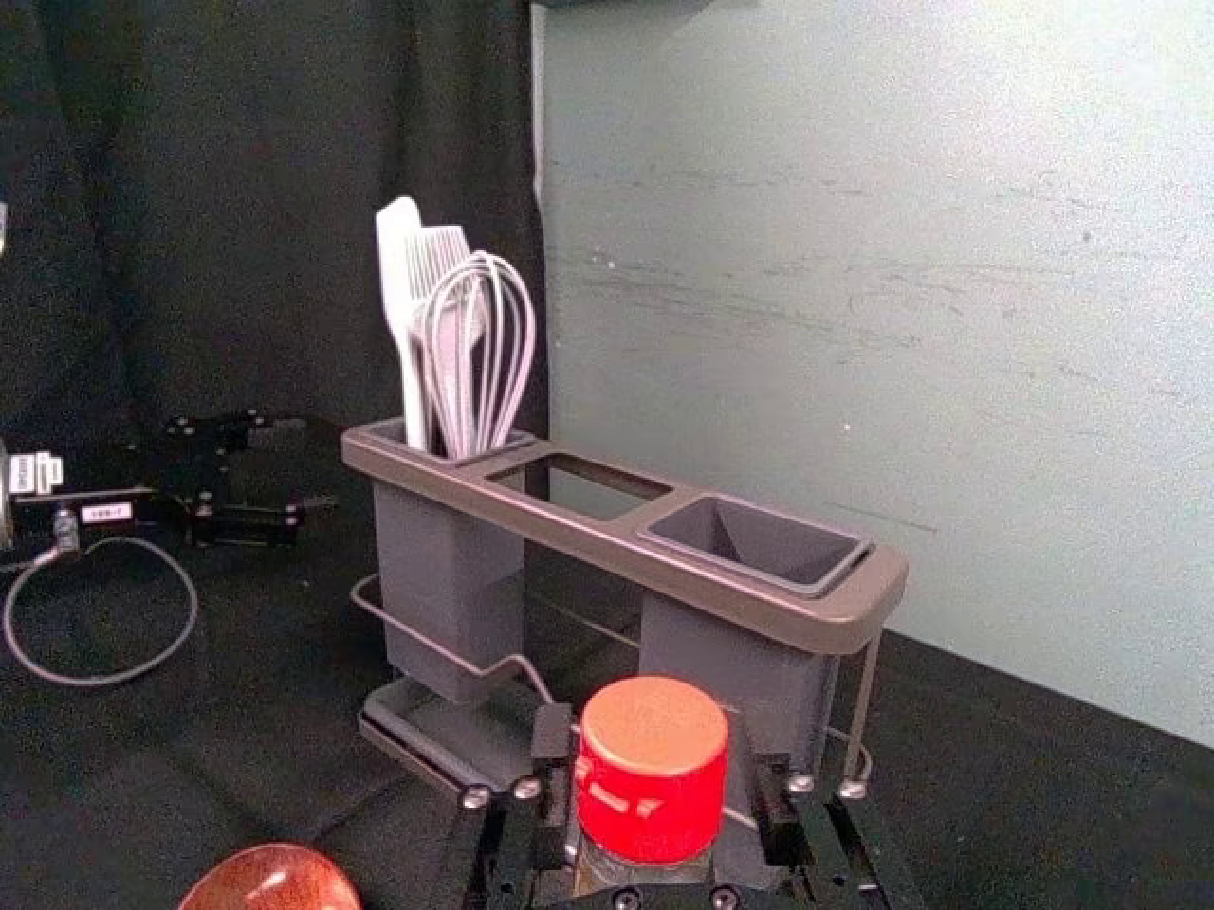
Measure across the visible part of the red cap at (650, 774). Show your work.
True span ≈ 3.8 cm
Opposite edges: (639, 866), (663, 676)
Apparent span = √((663 − 639)² + (866 − 676)²) = 192 px
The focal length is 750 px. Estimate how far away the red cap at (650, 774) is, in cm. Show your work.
Depth = focal length × true span ÷ apparent span = 750 × 3.8 ÷ 192 = 14.8 cm
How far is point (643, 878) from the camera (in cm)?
14.0
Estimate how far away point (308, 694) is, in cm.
40.7
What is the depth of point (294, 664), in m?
0.432
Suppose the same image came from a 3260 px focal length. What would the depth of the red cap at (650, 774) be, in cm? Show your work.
Depth = focal length × true span ÷ apparent span = 3260 × 3.8 ÷ 192 = 64.5 cm
